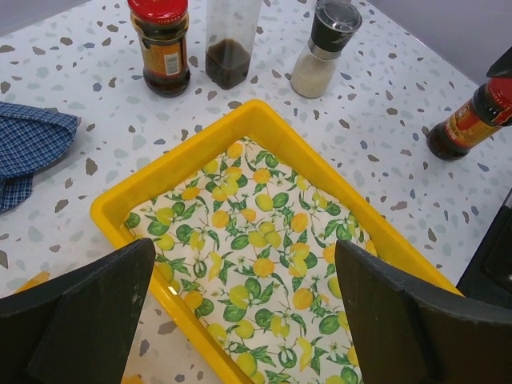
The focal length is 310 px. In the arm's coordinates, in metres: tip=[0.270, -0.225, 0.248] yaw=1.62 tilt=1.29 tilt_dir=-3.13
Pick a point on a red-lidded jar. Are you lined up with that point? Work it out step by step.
Red-lidded jar: at (486, 114)
Where the gripper would land if lowered straight down: (222, 299)
Offset right in the picture ≈ 0.330 m
Offset up in the picture ≈ 0.229 m
Picture right, in the arm's axes = (cos(yaw), sin(yaw)) = (cos(1.62), sin(1.62)) = (-0.049, 0.999)
Picture up, in the arm's axes = (-sin(yaw), cos(yaw)) = (-0.999, -0.049)
Move = offset right × picture right + offset up × picture up = 0.330 × (-0.049, 0.999) + 0.229 × (-0.999, -0.049) = (-0.245, 0.318) m
New position = tip + move = (0.270, -0.225) + (-0.245, 0.318) = (0.025, 0.093) m
Distance to move = √((-0.245)² + 0.318²) = 0.401 m
Lined up (within 0.02 m)? 0.401 ≥ 0.02, so no
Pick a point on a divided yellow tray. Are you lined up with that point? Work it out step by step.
Divided yellow tray: at (254, 120)
Where the gripper would land if lowered straight down: (222, 299)
Offset right in the picture ≈ 0.029 m
Offset up in the picture ≈ 0.224 m
Picture right, in the arm's axes = (cos(yaw), sin(yaw)) = (cos(1.62), sin(1.62)) = (-0.049, 0.999)
Picture up, in the arm's axes = (-sin(yaw), cos(yaw)) = (-0.999, -0.049)
Move = offset right × picture right + offset up × picture up = 0.029 × (-0.049, 0.999) + 0.224 × (-0.999, -0.049) = (-0.225, 0.018) m
New position = tip + move = (0.270, -0.225) + (-0.225, 0.018) = (0.045, -0.207) m
Distance to move = √((-0.225)² + 0.018²) = 0.226 m
Lined up (within 0.02 m)? 0.226 ≥ 0.02, so no
